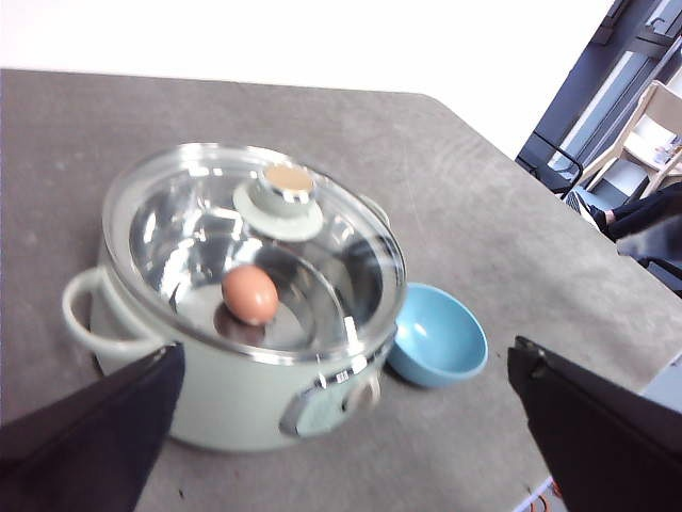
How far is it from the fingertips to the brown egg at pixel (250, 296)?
29 centimetres
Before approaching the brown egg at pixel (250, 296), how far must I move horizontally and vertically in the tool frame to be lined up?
left: 8 centimetres and down: 10 centimetres
